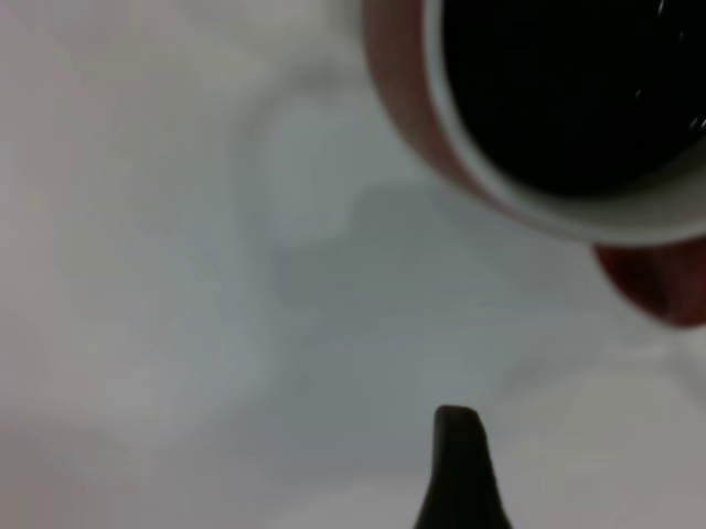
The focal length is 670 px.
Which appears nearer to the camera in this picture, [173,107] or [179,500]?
[173,107]

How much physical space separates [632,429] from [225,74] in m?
0.204

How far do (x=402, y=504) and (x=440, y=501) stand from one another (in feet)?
0.630

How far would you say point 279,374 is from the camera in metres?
0.252

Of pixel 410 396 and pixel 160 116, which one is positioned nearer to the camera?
pixel 160 116

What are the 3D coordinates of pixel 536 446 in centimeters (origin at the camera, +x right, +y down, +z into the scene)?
(7.5, 7.1, 26.9)

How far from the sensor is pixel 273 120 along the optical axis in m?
0.221

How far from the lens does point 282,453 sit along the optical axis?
26.4 cm

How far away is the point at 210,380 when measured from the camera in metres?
0.252

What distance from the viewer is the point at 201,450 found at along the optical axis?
262mm

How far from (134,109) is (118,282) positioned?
6.1 cm

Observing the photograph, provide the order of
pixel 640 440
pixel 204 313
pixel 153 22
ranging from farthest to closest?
pixel 640 440 → pixel 204 313 → pixel 153 22

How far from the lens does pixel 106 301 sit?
239mm

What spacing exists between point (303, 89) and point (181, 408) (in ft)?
0.416

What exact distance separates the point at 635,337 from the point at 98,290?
0.648ft

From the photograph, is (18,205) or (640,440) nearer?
(18,205)

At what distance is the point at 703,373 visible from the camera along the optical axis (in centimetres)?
26.1

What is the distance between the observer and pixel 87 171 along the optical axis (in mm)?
224

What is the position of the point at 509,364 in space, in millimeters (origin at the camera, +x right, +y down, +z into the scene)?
(62, 36, 256)

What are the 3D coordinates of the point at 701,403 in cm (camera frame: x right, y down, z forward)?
(13.9, 5.3, 26.6)

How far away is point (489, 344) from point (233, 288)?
9.7cm

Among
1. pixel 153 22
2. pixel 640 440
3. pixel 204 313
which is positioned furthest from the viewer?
pixel 640 440

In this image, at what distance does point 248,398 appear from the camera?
25.5cm
